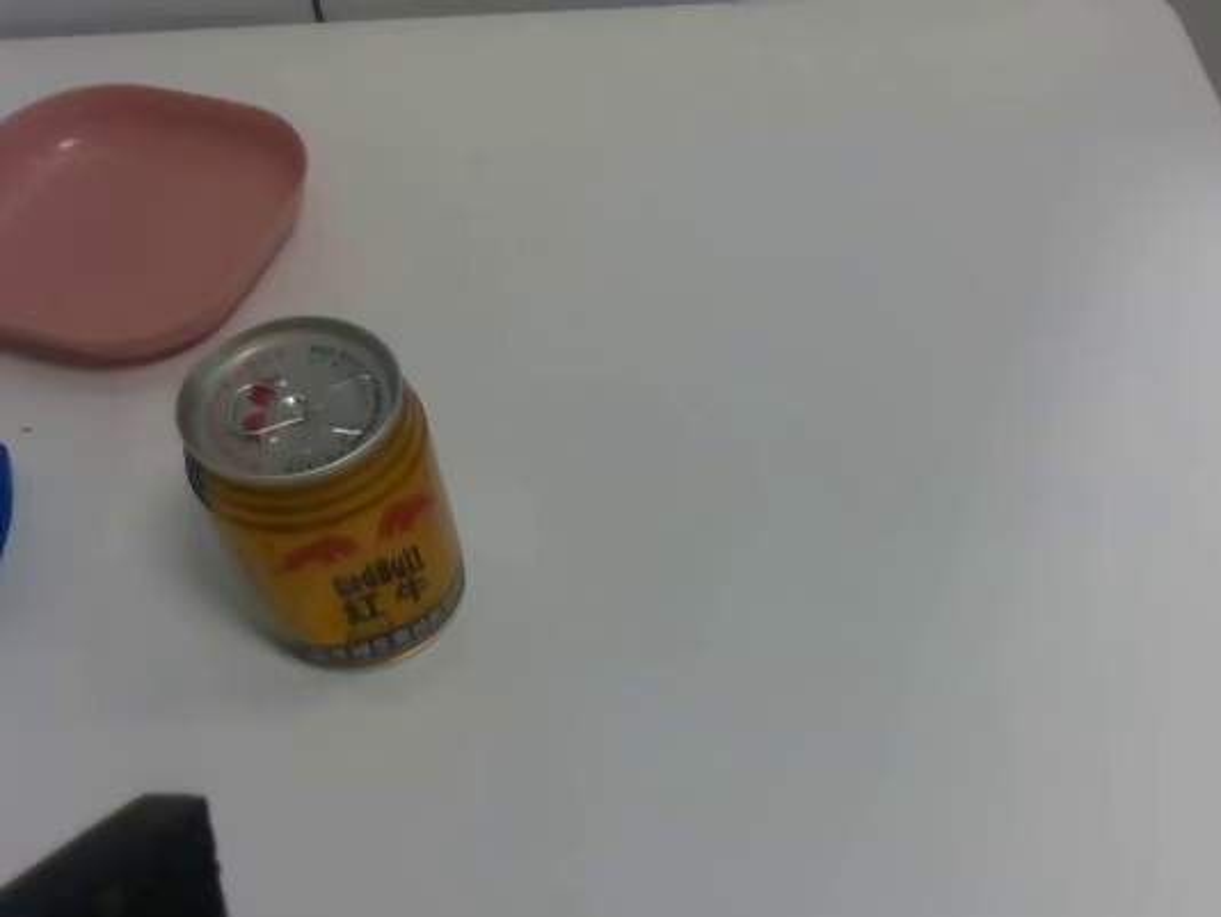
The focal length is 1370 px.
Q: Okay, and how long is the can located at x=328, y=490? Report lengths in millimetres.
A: 106
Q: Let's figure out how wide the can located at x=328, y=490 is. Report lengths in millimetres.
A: 63
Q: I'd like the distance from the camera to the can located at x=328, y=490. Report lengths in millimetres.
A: 368
